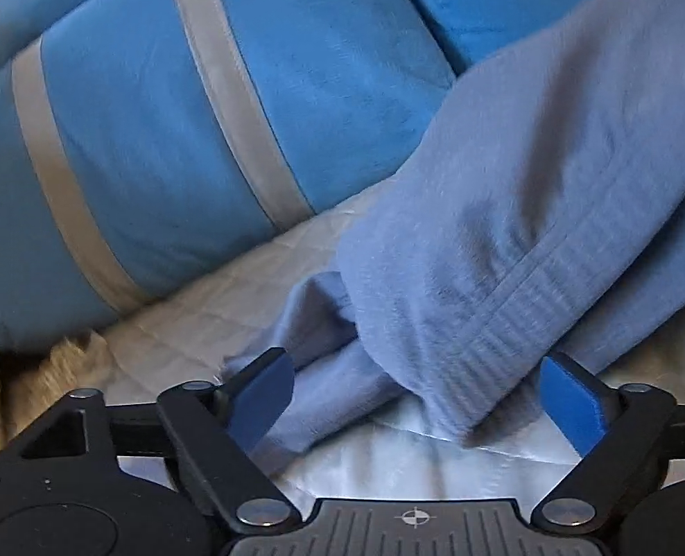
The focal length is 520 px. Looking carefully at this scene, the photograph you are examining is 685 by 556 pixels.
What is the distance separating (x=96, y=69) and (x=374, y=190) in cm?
30.8

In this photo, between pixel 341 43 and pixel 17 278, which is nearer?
pixel 341 43

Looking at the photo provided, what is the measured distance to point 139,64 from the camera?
443 mm

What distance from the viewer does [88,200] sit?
46.5cm

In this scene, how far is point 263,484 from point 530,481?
0.124 metres

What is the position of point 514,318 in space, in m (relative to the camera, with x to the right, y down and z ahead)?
(0.055, 0.014, 0.160)

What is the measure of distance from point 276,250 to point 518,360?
0.332 meters

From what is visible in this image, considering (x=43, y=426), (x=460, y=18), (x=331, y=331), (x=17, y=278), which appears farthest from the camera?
(x=17, y=278)

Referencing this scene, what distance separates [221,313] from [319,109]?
0.195 m

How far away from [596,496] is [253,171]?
0.435 meters

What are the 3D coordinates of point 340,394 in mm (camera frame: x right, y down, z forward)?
(-1, 53, 231)

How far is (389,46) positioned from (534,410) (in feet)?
1.161

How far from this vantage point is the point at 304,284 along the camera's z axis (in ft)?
0.930

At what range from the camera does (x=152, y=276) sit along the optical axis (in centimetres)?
50.1

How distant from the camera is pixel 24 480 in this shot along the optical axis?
63 millimetres

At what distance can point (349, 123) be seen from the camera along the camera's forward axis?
0.440m

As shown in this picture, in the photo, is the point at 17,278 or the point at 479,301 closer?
the point at 479,301

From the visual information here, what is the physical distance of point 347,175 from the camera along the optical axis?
462mm

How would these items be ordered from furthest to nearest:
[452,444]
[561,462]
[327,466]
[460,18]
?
[460,18]
[327,466]
[452,444]
[561,462]

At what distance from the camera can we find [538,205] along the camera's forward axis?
0.511 feet

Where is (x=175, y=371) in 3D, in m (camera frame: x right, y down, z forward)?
(-0.137, 0.077, 0.401)

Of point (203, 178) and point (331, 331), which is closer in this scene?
point (331, 331)

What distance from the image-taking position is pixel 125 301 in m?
0.513
